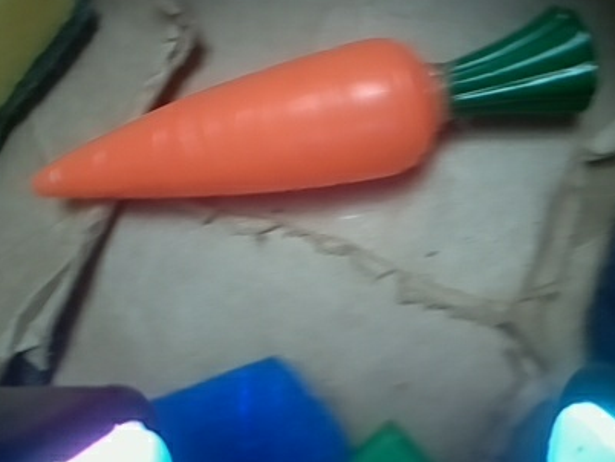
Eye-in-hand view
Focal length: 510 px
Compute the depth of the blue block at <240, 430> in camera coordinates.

3.9in

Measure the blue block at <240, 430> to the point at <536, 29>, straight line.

3.8in

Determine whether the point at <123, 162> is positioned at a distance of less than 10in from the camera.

yep

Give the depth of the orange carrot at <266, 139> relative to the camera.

4.0in

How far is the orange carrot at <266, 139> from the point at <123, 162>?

1.3in

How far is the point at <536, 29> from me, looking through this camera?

3.8in

